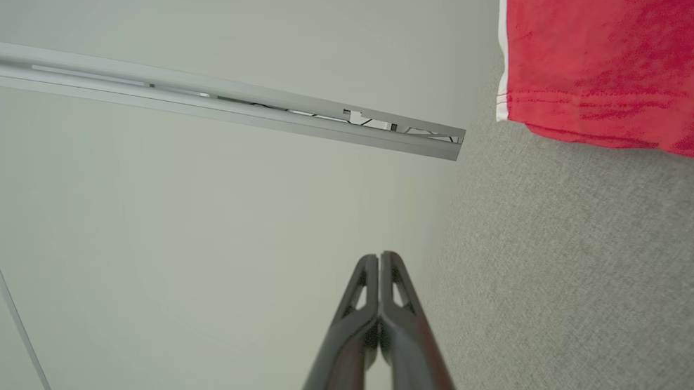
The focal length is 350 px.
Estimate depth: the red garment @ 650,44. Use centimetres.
12.5 centimetres
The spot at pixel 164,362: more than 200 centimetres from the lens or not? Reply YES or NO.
NO
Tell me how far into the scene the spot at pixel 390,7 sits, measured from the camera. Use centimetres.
65.2 centimetres
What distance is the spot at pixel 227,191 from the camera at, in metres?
0.789 metres
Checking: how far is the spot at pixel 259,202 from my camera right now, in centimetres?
79.4 centimetres
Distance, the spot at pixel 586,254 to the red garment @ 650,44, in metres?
0.097 metres
